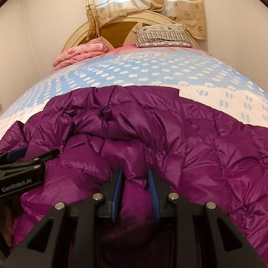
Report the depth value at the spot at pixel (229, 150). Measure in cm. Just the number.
11

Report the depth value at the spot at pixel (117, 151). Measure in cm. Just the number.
12

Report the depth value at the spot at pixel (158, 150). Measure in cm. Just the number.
12

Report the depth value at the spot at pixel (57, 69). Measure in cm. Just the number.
103

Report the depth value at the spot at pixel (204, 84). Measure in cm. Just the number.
28

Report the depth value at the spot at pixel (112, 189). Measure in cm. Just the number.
8

